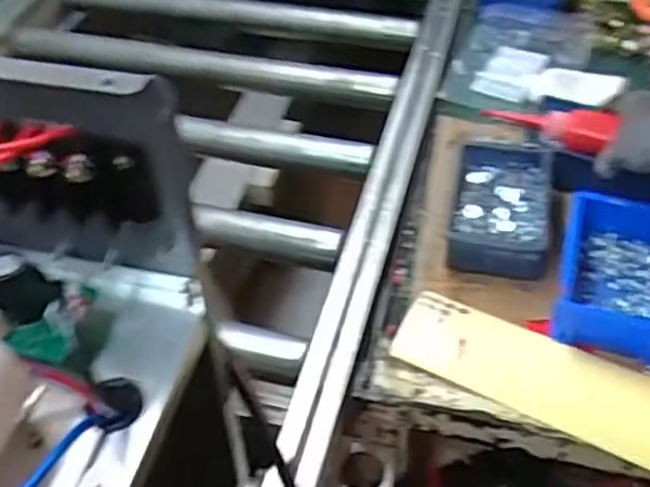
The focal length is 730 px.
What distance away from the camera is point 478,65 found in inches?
37.95

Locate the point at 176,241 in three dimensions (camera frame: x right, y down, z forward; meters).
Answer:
(-0.076, -0.001, 0.373)

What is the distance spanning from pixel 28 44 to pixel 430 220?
2.316 ft

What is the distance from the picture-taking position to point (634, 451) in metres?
0.58

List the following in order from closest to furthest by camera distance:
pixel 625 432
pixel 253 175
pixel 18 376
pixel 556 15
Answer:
pixel 18 376 → pixel 625 432 → pixel 556 15 → pixel 253 175

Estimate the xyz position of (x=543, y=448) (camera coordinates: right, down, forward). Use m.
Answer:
(0.178, 0.168, 0.604)

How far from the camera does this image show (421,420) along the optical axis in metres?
0.62

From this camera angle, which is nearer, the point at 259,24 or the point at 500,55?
the point at 500,55

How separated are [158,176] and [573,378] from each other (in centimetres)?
42.2

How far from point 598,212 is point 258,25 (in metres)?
0.66

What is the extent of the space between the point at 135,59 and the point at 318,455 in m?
0.67

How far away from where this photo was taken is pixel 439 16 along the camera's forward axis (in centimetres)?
110.1

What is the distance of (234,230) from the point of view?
2.657 feet

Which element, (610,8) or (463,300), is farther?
(610,8)

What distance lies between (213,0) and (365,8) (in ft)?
0.79

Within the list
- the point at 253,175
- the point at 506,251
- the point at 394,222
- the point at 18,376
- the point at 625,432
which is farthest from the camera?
the point at 253,175

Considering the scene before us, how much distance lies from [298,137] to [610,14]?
463 mm

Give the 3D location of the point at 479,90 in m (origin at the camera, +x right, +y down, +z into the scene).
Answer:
(0.191, -0.190, 0.914)

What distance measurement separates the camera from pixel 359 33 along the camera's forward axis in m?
1.11

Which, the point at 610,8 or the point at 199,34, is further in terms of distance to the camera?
the point at 199,34

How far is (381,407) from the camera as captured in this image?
0.62m

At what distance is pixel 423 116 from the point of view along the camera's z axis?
2.956ft

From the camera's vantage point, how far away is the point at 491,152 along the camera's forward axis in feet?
2.51
